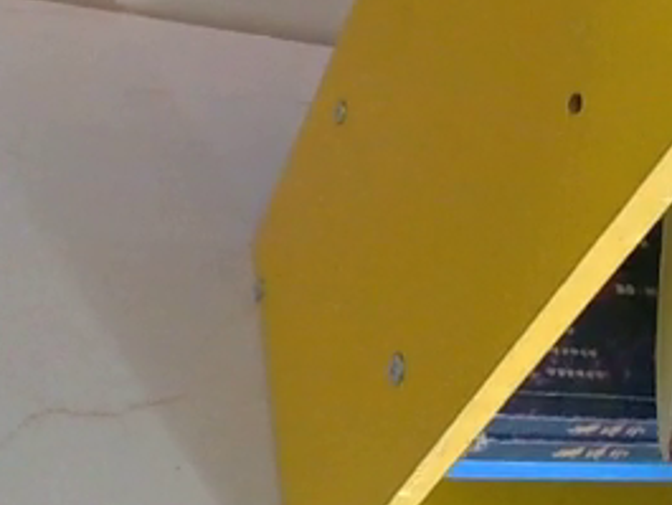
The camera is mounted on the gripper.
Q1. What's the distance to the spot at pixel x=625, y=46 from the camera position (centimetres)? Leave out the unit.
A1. 24

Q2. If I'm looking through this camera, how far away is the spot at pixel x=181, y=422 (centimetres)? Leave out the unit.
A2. 47

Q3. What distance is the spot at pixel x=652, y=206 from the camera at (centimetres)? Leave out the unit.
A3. 24

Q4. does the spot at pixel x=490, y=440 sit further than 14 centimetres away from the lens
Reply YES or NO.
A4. YES

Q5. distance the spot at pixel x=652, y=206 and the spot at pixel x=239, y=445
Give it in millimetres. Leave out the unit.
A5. 283

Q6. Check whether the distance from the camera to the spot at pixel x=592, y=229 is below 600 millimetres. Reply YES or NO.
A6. YES

